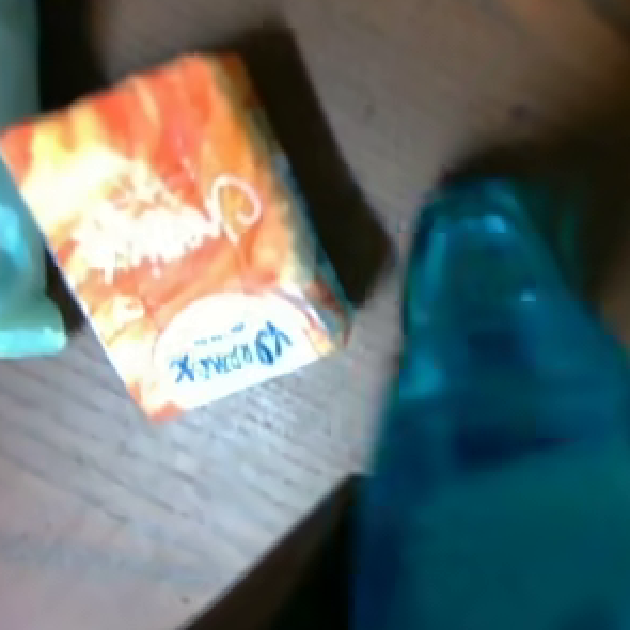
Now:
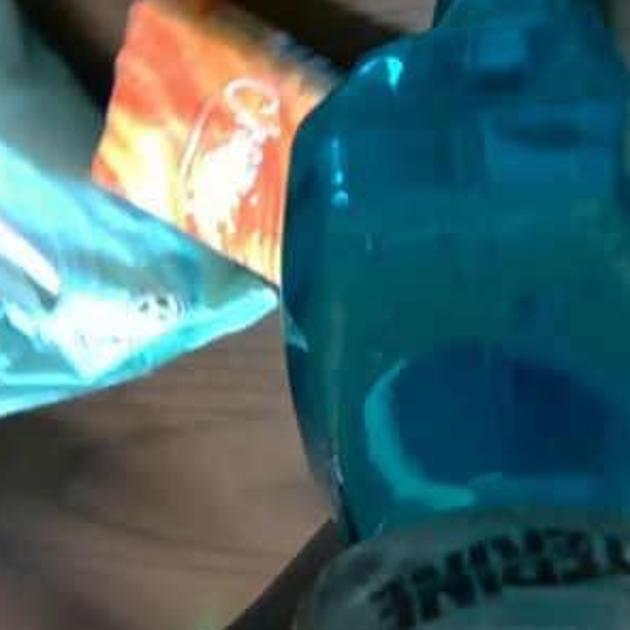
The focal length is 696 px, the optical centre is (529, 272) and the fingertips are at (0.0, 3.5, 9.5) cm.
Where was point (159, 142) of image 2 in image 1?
[111, 169]
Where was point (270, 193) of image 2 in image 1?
[181, 276]
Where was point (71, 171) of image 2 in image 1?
out of view
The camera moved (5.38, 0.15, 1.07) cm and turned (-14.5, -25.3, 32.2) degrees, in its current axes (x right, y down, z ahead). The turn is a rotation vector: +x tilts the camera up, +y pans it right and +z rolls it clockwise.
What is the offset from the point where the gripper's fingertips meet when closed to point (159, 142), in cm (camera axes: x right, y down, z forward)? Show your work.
In image 1: (111, 169)
Lens distortion: small
Corrected for the turn = (111, 169) rotated by (14.5, 25.3, -32.2) degrees = (404, 153)
Shift in x = 404 - 159 = 245 px
Pixels from centre = 404 - 529 = -125 px
Depth = (focal length * move right - pixels from centre * move ahead) / shift = (696 * 5.38 - (-125) * 1.07) / 245 = (3744.48 - (-133.75)) / 245 = 3878.23 / 245 = 15.8 cm
Right of the camera = (x - centre x) * depth / focal length = (159 - 529) * 15.8 / 696 = -8.4 cm
Down from the camera = (y - centre y) * depth / focal length = (142 - 272) * 15.8 / 696 = -3.0 cm
Offset = (right, down, depth) - fingertips = (-8.4, -3.0, 15.8) - (0.0, 3.5, 9.5) = (-8.4, -6.5, 6.3) cm
Is that point where the fingertips would close? no
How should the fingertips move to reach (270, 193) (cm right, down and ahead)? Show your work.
In image 1: (181, 276)
Lens distortion: small
Corrected for the turn = (181, 276) rotated by (14.5, 25.3, -32.2) degrees = (502, 200)
Shift in x = 502 - 270 = 232 px
Pixels from centre = 502 - 529 = -27 px
Depth = (focal length * move right - pixels from centre * move ahead) / shift = (696 * 5.38 - (-27) * 1.07) / 232 = (3744.48 - (-28.89)) / 232 = 3773.37 / 232 = 16.3 cm
Right of the camera = (x - centre x) * depth / focal length = (270 - 529) * 16.3 / 696 = -6.1 cm
Down from the camera = (y - centre y) * depth / focal length = (193 - 272) * 16.3 / 696 = -1.9 cm
Offset = (right, down, depth) - fingertips = (-6.1, -1.9, 16.3) - (0.0, 3.5, 9.5) = (-6.1, -5.4, 6.8) cm
Is that point where the fingertips would close? no
